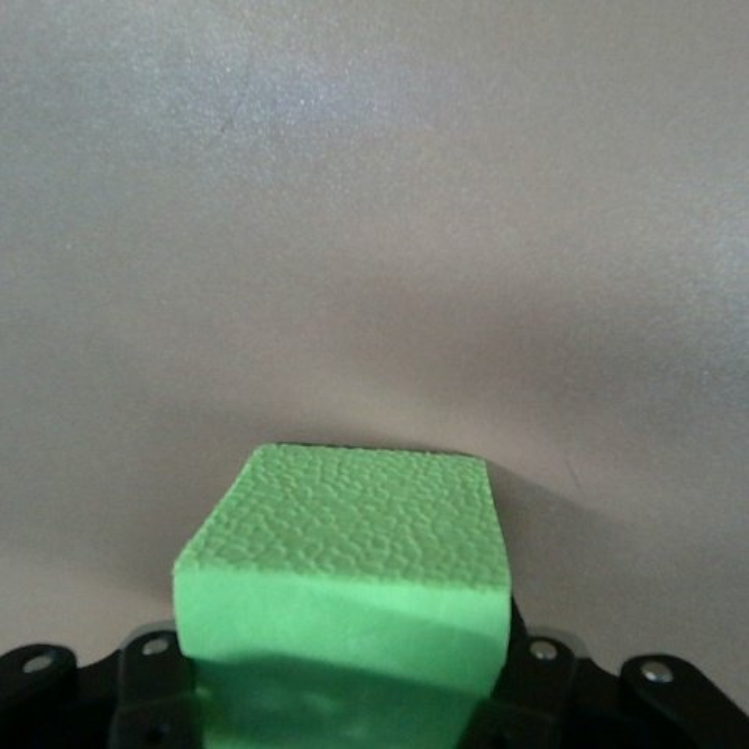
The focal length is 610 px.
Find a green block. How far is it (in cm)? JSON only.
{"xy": [342, 585], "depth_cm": 10.2}
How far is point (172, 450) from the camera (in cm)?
16.6
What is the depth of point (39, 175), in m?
0.150
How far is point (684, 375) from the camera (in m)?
0.145
